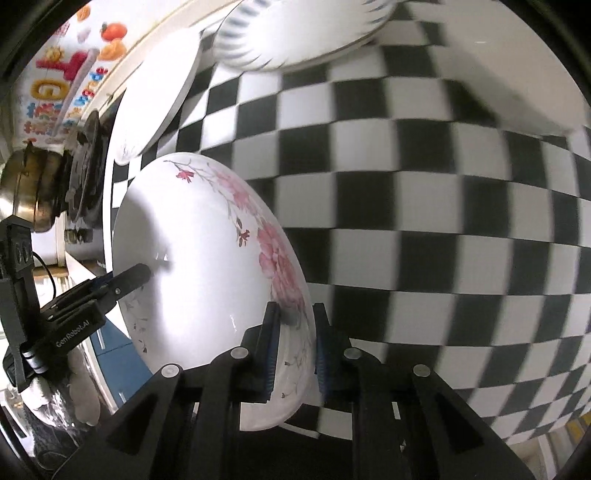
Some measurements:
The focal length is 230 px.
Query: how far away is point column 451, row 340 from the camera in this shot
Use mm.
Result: It's 139 mm away.
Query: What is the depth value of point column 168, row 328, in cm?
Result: Maybe 19.8 cm.
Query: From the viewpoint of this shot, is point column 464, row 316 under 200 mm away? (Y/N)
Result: Y
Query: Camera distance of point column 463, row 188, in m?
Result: The depth is 0.127 m.
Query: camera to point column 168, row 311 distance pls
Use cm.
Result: 20.1 cm, roughly.
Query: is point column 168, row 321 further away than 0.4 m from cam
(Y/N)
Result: N
